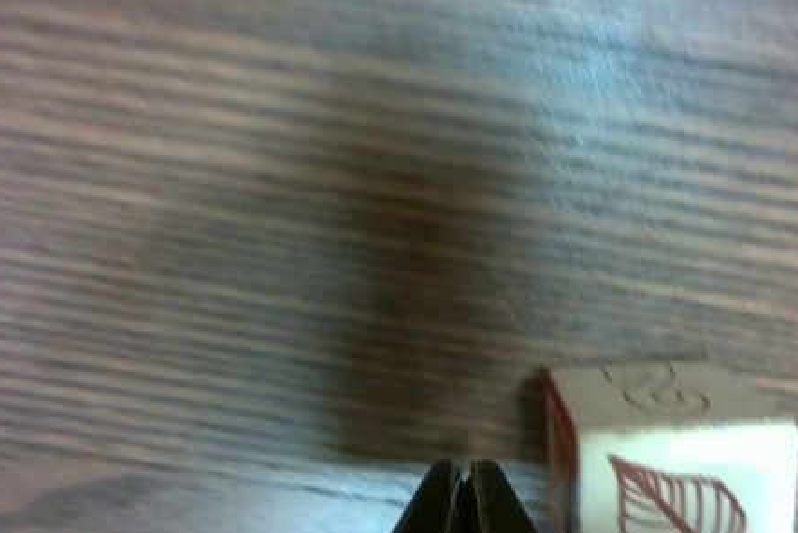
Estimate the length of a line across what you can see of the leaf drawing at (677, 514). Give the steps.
Actual size ~ 1.7 cm
Edges: (620, 523), (740, 505)
Size in pixels = sqrt((740 - 620)**2 + (523 - 505)**2) = 121 px
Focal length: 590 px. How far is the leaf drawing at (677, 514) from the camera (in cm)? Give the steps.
Depth = focal length * actual size / size in pixels = 590 * 1.7 / 121 = 8.3 cm
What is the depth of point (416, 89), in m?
0.099
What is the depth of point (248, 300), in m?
0.105
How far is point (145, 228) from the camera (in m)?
0.102
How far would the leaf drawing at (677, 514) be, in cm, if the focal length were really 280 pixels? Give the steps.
Depth = focal length * actual size / size in pixels = 280 * 1.7 / 121 = 3.9 cm
